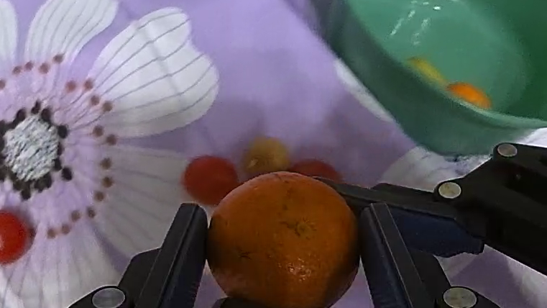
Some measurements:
Q1. In a horizontally flipped copy of this photo, which side would the red tomato near <3, 235> be on compared with the orange near <282, 235>, left or right?
A1. right

Q2. From the camera's view, which side of the orange near <282, 235> should I push, right or left, to slide it away from the red tomato near <3, 235>?
A2. left

Q3. With +z pointing forward from the camera, does the orange near <282, 235> have the greater z coordinate compared with the red tomato near <3, 235>?
A3. no

Q4. Switching sharp focus from the red tomato near <3, 235> to the orange near <282, 235>, should the focus distance move farther or nearer?
A4. nearer

